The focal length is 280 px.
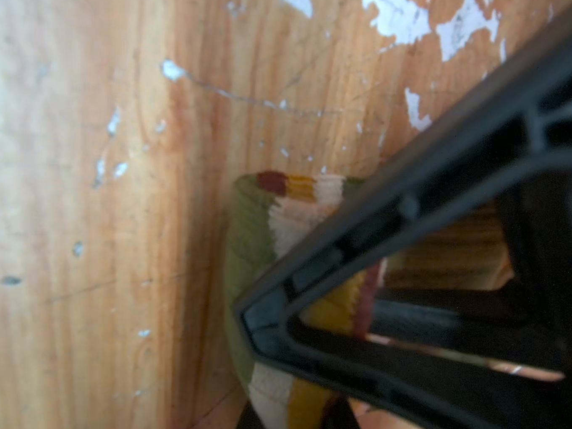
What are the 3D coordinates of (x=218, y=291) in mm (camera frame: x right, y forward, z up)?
(-19, 80, -20)

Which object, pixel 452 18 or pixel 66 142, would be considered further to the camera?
pixel 452 18

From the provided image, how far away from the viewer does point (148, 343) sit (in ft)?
0.248

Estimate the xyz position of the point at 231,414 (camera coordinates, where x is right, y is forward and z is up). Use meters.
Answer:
(-0.018, 0.094, -0.062)

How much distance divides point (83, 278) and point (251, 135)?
5.0 cm

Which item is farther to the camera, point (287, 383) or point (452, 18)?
point (452, 18)

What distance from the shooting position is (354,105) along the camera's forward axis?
0.084 m

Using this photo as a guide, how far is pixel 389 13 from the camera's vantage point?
81mm

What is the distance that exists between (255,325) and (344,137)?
0.056 metres

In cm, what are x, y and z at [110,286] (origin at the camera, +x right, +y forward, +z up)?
(-4.1, 6.8, -1.6)

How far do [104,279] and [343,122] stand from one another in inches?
2.88

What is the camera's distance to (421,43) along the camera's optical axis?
0.088 meters

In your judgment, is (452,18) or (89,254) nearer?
(89,254)

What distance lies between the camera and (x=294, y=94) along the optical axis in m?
0.075

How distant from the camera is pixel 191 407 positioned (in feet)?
0.284

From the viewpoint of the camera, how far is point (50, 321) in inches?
2.56

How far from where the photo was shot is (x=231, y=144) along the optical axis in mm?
71

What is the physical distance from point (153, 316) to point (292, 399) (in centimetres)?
4.0

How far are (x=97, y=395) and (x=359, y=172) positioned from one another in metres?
0.093

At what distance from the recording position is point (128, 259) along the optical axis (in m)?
0.068

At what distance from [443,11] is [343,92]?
0.045m
